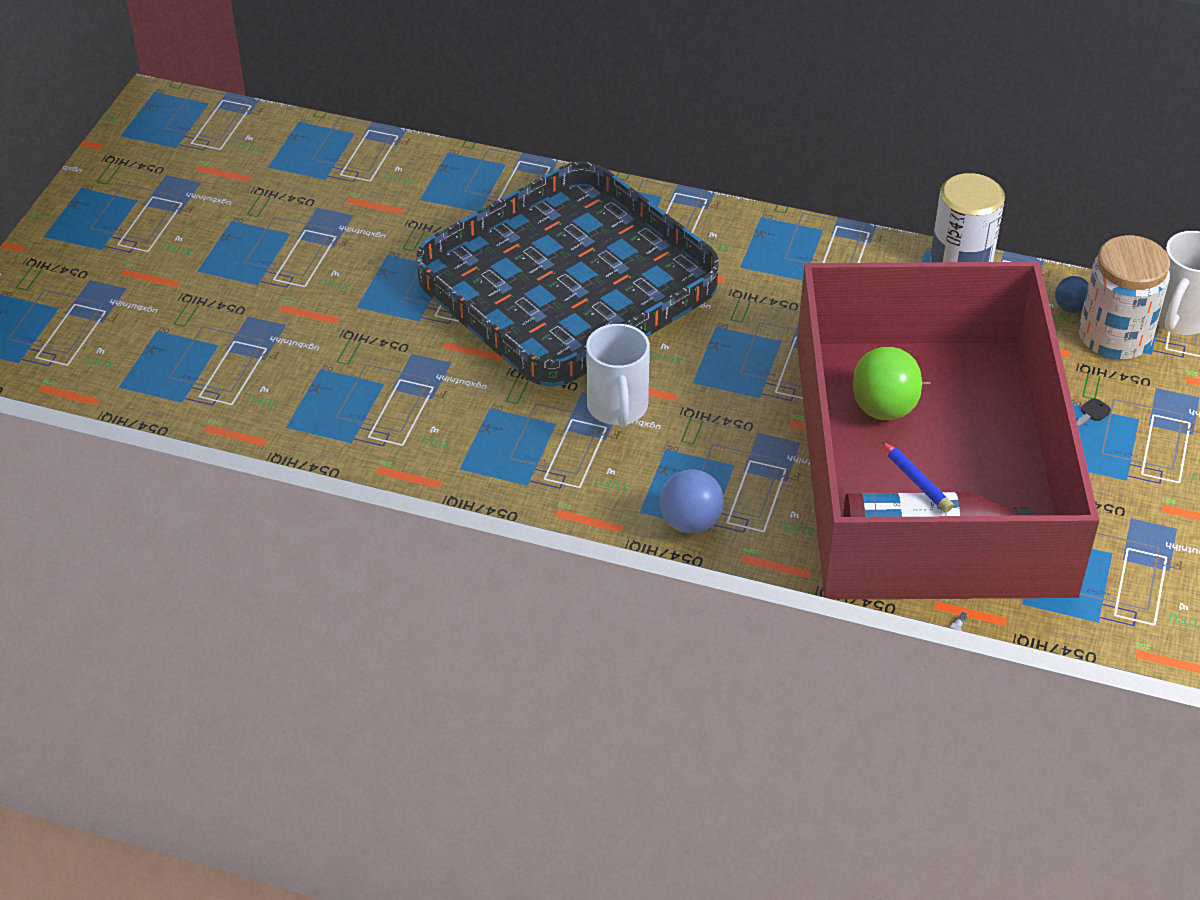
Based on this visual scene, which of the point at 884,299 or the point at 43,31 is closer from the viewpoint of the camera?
the point at 884,299

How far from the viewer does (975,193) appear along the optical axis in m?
2.38

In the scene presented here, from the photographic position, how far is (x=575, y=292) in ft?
7.95

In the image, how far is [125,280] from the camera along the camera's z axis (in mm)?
2442

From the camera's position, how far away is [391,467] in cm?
223.7

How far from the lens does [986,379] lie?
2325 mm

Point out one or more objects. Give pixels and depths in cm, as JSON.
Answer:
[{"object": "ball", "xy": [691, 501], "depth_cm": 212.5}, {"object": "key", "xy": [1093, 411], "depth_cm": 229.0}]

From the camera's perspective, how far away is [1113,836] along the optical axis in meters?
2.01

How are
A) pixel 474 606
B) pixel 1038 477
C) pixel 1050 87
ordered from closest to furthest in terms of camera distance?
pixel 474 606 → pixel 1038 477 → pixel 1050 87

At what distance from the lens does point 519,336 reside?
237.2 centimetres

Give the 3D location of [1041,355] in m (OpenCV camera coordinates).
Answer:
(0.480, -0.103, 2.246)

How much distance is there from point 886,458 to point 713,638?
37.2cm

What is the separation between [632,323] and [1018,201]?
73.6 cm

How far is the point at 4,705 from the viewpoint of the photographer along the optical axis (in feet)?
8.23

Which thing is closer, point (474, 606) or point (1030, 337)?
point (474, 606)

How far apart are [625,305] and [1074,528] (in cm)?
62.6

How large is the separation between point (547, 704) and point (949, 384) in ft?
1.92

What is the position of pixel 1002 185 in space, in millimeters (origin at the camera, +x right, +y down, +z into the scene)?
(545, -358, 2799)
